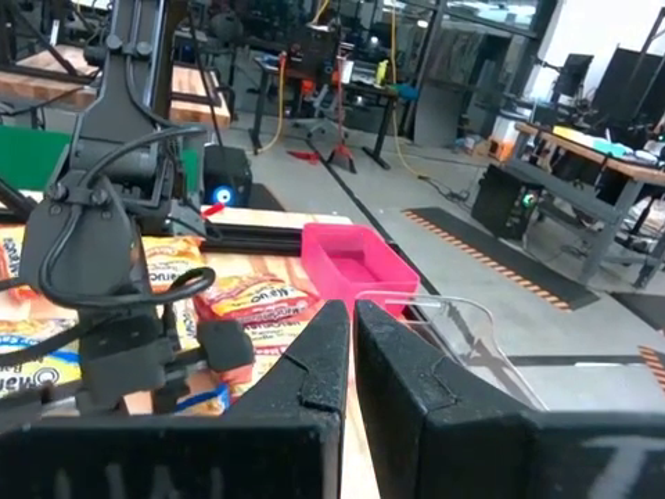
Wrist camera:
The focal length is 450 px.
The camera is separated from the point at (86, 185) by 26.2 centimetres.
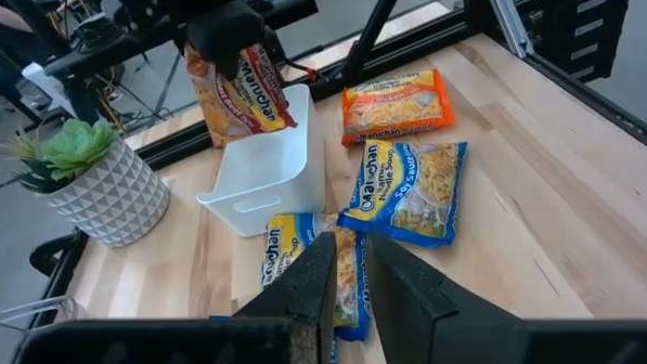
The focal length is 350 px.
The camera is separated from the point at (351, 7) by 297.2 centimetres.
